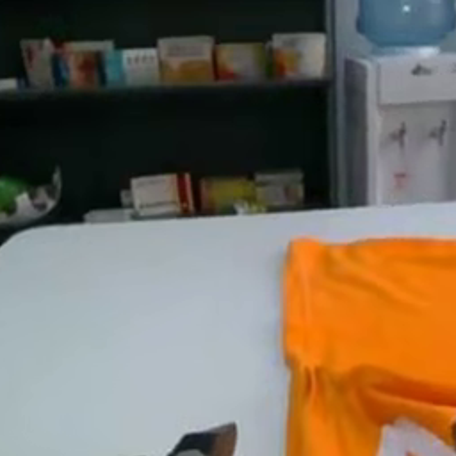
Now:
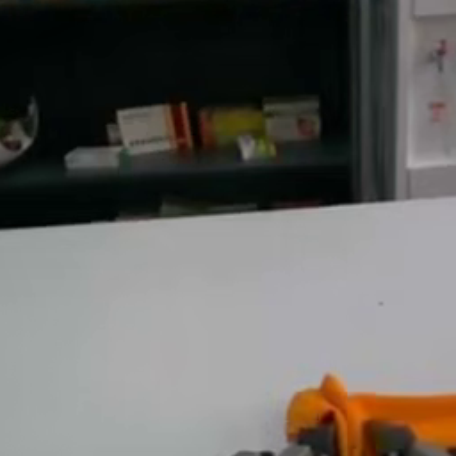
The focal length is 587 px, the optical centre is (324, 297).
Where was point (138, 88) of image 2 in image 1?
[149, 160]
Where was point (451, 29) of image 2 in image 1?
[409, 114]
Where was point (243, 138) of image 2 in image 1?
[238, 202]
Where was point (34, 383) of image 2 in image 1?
[157, 282]
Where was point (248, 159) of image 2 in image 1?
hidden
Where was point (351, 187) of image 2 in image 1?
hidden
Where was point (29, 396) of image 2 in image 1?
[156, 286]
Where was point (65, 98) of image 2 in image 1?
[85, 169]
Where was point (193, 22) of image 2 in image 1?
[198, 108]
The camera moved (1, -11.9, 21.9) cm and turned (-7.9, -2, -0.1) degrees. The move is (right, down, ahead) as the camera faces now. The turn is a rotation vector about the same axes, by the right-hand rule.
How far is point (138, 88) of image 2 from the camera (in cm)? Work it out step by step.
Same point in image 1: (149, 160)
Lens distortion: small
With the camera's turn undone = (149, 160) rotated by (7.9, 2, 0.1) degrees = (164, 73)
Disparity in x = 164 − 138 = 26 px
Pixels from centre = 164 − 324 = -160 px
Depth = (focal length × move right − pixels from centre × move ahead) ÷ disparity = (587 × 1 − (-160) × 21.9) ÷ 26 = (587 − (-3504)) ÷ 26 = 4091 ÷ 26 = 157.3 cm
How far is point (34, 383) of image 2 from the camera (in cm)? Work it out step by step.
Same point in image 1: (157, 282)
Lens distortion: small
With the camera's turn undone = (157, 282) rotated by (7.9, 2, 0.1) degrees = (177, 200)
Disparity in y = 200 − 383 = -183 px
Pixels from centre = 200 − 297 = -97 px
Depth = (focal length × move down − pixels from centre × move ahead) ÷ disparity = (587 × (-11.9) − (-97) × 21.9) ÷ (-183) = (-6985.3 − (-2124.3)) ÷ (-183) = -4861 ÷ (-183) = 26.6 cm
